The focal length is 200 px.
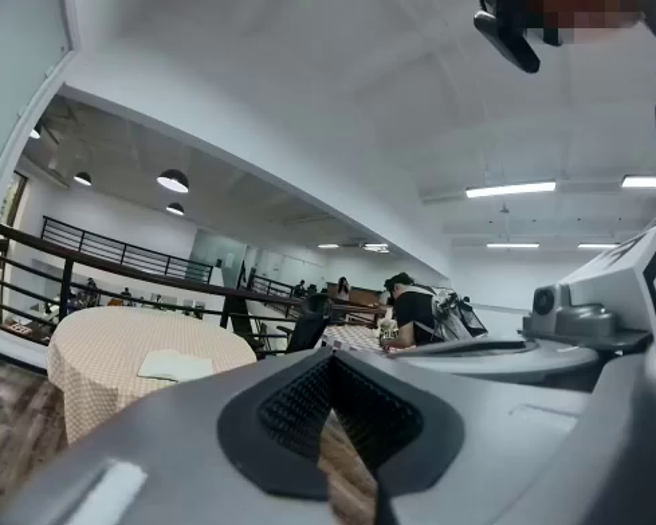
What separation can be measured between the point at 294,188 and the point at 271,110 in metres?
0.982

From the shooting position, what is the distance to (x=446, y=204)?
4368 millimetres

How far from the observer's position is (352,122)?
2.835 metres

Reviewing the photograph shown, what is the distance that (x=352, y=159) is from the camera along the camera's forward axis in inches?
113.52

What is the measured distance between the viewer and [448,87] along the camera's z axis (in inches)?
73.97

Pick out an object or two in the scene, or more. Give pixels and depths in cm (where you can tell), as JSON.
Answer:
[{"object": "open notebook", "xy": [179, 365], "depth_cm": 69.5}, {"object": "checked cloth", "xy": [105, 353]}]

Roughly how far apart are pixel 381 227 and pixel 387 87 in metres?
2.152

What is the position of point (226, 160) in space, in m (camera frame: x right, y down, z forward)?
(-1.041, -1.025, 1.785)

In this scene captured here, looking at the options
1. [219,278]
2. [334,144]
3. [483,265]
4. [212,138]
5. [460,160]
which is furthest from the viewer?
[219,278]

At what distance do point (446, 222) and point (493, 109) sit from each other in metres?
3.622

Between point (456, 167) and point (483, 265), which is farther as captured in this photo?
point (483, 265)

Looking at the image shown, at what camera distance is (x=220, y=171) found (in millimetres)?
5265

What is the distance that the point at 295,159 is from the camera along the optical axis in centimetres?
217.7

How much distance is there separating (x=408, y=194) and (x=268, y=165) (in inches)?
128.83

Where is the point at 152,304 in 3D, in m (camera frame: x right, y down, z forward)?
(-1.461, 0.365, 1.370)

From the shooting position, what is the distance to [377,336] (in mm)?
2248

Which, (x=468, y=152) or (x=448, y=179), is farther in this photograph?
(x=448, y=179)

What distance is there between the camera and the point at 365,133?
3085 millimetres
